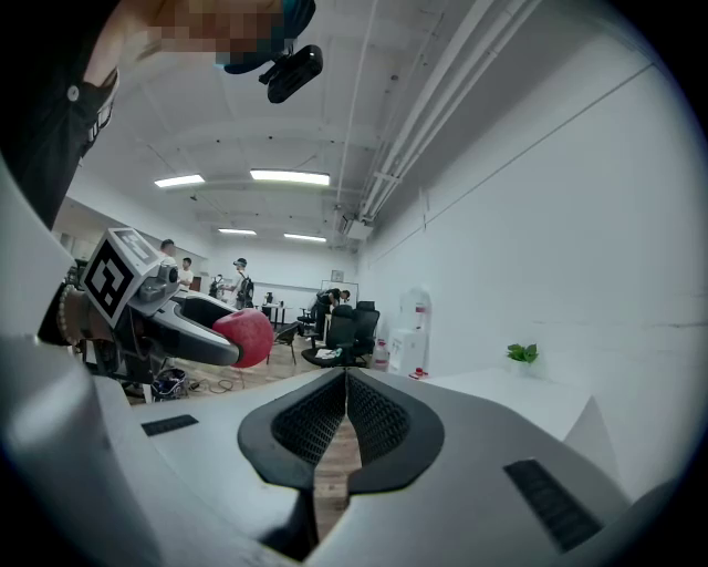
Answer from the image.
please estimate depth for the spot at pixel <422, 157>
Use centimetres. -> Approximately 205.1 cm.
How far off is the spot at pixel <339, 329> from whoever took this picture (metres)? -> Roughly 2.199 m.
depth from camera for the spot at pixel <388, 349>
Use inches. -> Approximately 99.2 in.
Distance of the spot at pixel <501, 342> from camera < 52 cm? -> Nope.
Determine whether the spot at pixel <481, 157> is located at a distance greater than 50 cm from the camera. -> Yep.
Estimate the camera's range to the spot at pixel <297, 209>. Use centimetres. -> The camera is 421.4 cm from the spot at pixel <297, 209>.
